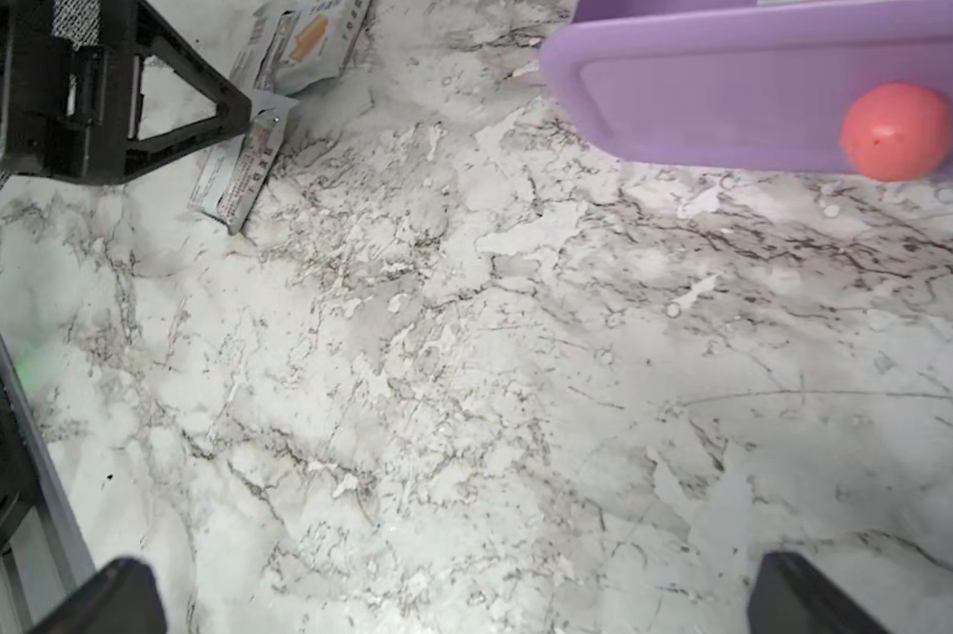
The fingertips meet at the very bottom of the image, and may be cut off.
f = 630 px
| claw tip to the pink round knob distance | 147 mm |
